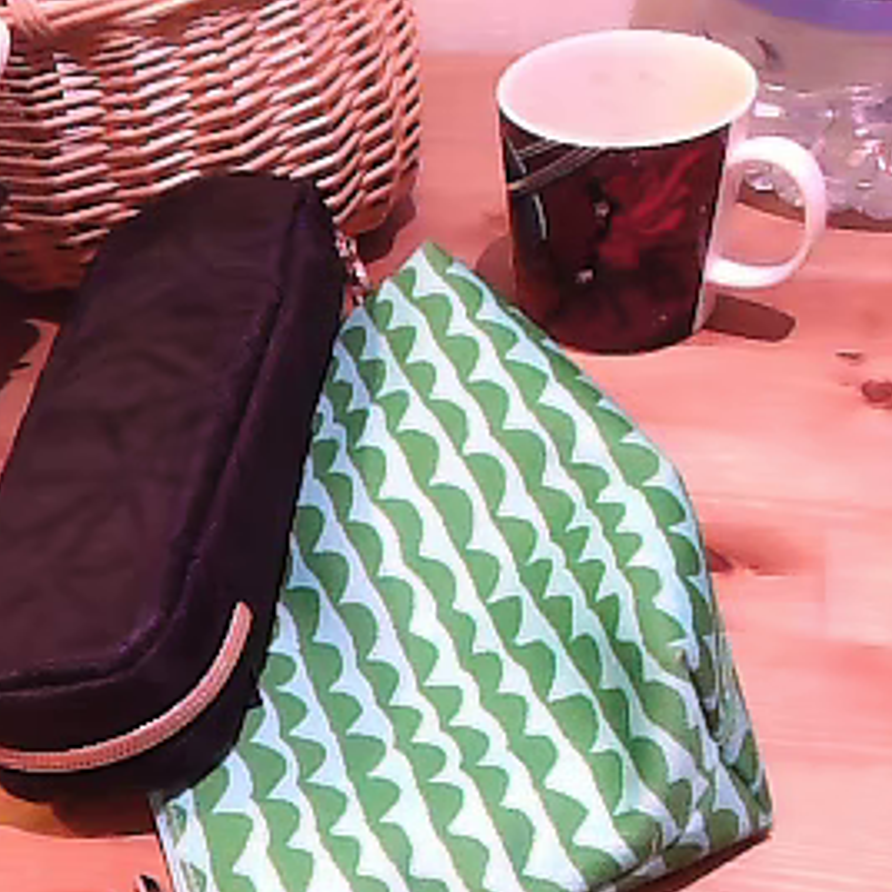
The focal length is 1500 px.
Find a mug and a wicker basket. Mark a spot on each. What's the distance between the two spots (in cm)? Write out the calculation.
Mug: at (620, 174), depth ≈ 46.3 cm
Wicker basket: at (138, 28), depth ≈ 47.6 cm
Difference across the image ≈ 15.8 cm
Depth difference = 47.6 − 46.3 = 1.3 cm
Straight-line distance = √(difference across the image² + depth difference²) = √(15.8² + 1.3²) = 15.9 cm
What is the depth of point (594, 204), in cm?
47.4
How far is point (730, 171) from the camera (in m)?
0.475
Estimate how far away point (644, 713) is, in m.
0.336
